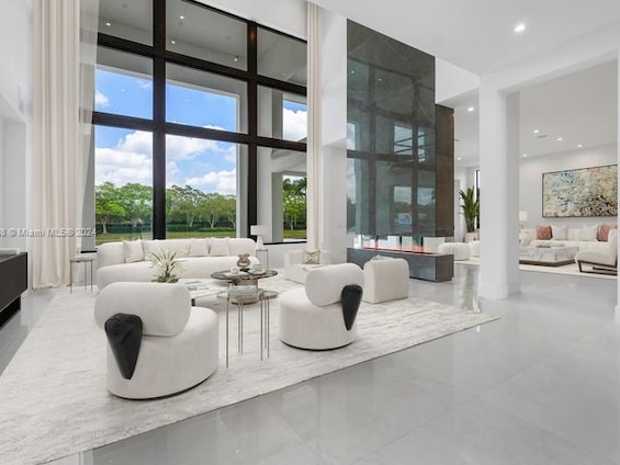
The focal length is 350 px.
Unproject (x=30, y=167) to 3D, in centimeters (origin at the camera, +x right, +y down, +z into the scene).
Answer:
(-473, -110, 582)

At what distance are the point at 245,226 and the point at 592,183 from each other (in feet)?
34.2

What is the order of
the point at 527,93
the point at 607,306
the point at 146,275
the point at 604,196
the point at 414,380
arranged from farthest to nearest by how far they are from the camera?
the point at 604,196 → the point at 527,93 → the point at 146,275 → the point at 607,306 → the point at 414,380

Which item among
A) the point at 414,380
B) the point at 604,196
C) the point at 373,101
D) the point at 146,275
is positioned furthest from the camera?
the point at 604,196

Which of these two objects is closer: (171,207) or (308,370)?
(308,370)

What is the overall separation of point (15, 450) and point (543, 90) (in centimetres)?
802

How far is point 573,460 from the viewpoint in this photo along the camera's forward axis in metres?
1.62

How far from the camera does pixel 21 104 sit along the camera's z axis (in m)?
5.35

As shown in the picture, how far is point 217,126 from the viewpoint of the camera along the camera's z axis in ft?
26.6

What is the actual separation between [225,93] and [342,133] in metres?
3.02

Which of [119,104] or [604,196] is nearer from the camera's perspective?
[119,104]

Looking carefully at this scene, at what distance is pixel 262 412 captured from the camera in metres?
2.02

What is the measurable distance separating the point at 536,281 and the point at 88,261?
7.99m

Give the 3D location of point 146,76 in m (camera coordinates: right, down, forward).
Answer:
(-3.42, -3.27, 7.22)

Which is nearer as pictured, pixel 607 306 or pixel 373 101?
pixel 607 306

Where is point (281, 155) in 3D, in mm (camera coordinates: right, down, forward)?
(-751, -2028, 9109)

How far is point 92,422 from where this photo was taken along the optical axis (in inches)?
74.8

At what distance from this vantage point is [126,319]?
202 centimetres

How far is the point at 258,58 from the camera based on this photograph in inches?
341

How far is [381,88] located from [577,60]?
12.7 feet

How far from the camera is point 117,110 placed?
6.89 meters

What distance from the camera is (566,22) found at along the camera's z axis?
373 centimetres

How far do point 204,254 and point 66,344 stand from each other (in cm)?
349
